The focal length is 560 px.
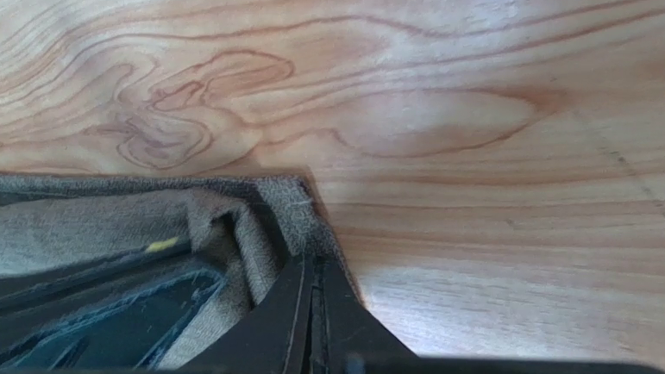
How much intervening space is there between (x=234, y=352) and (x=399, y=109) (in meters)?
0.059

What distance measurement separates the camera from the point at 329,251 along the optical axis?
146mm

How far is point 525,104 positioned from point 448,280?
49mm

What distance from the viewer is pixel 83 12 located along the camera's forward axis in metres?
0.152

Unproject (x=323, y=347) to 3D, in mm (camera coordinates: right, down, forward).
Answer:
(-2, 25, 86)

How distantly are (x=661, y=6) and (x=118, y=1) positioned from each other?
120 mm

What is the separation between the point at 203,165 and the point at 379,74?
2.63 inches

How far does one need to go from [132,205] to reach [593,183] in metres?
0.138

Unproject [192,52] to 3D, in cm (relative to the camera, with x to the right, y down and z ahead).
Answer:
(-3.5, -3.3, 13.7)

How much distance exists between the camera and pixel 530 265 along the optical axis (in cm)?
11.7

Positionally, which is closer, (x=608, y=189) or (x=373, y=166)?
(x=608, y=189)

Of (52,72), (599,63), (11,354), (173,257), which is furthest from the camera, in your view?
(52,72)

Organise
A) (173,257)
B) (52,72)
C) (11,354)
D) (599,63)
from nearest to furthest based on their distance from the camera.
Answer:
(599,63) → (11,354) → (173,257) → (52,72)

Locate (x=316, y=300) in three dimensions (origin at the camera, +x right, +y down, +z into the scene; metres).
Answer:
(-0.003, 0.023, 0.110)

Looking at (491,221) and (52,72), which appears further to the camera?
(52,72)

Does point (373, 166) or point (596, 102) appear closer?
point (596, 102)

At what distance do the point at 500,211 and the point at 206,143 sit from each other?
8.1 cm

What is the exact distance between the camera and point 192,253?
0.144 m

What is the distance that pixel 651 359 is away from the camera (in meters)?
0.114

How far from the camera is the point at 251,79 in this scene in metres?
0.132

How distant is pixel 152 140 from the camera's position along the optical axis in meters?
0.166

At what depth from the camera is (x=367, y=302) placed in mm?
152

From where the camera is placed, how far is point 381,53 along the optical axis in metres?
0.110
